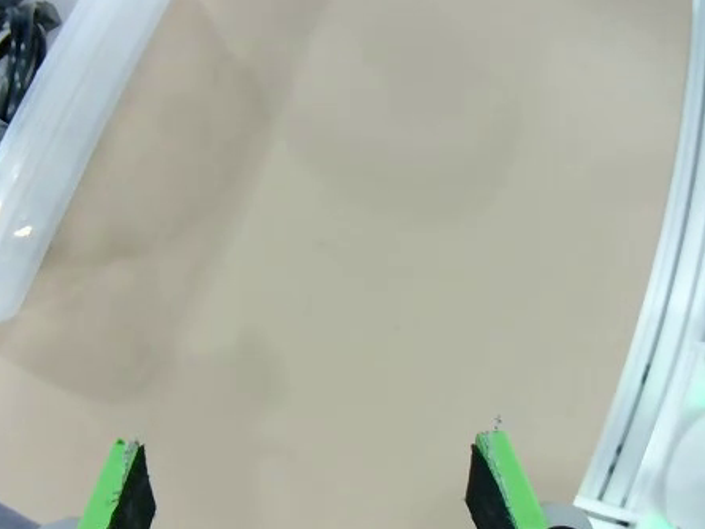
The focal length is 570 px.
1. Say whether the spot at pixel (317, 479) is located less than 50 cm from the camera that shot this. (Y/N)
Y.
2. Find the distance between the spot at pixel (647, 122) and the camera.
37.6 cm.
3. Need depth of the spot at pixel (198, 293) from the camera.
34.6 cm.
4. the camera and the spot at pixel (620, 110) more than 70 cm apart? (Y/N)
N.
5. What distance separates the spot at pixel (672, 156) from the camera?
37.4 cm.
